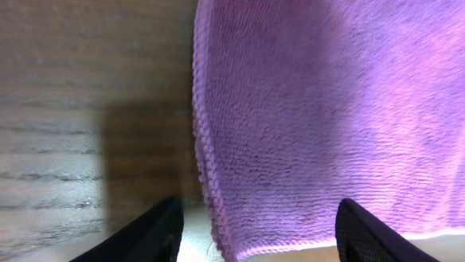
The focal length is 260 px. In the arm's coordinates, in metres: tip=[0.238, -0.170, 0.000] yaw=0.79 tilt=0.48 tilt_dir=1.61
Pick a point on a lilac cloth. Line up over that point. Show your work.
Lilac cloth: at (351, 87)
Spot straight below the gripper: (250, 205)
Offset right in the picture ~ 0.045 m
Offset up in the picture ~ 0.046 m
Picture right, in the arm's axes = (cos(yaw), sin(yaw)) = (cos(0.79), sin(0.79)) = (0.704, 0.710)
Picture up, in the arm's axes = (-sin(yaw), cos(yaw)) = (-0.710, 0.704)
Move = offset right * picture right + offset up * picture up = 0.045 * (0.704, 0.710) + 0.046 * (-0.710, 0.704) = (-0.001, 0.064) m
New position = tip + move = (0.238, -0.170) + (-0.001, 0.064) = (0.237, -0.106) m
Length of the move = sqrt((-0.001)**2 + 0.064**2) = 0.064 m
Lined up before the move (within 0.02 m)? 0.064 >= 0.02, so no
